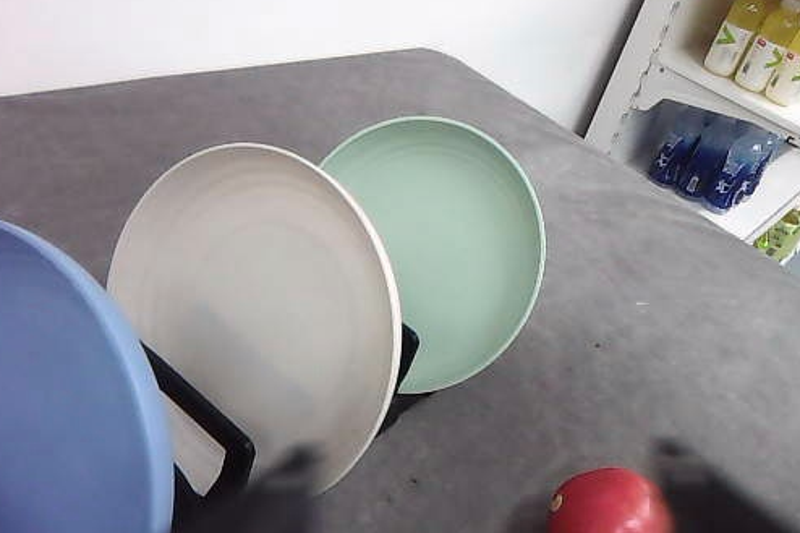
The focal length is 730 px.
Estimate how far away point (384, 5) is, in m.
1.060
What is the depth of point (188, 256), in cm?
45.0
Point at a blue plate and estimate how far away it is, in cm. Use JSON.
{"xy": [59, 439], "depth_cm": 32.4}
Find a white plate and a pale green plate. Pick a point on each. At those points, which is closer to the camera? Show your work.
White plate: pixel (250, 274), depth ≈ 44.0 cm
Pale green plate: pixel (452, 206), depth ≈ 55.4 cm
Depths: 44.0 < 55.4
Closer: white plate
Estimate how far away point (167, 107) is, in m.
0.772
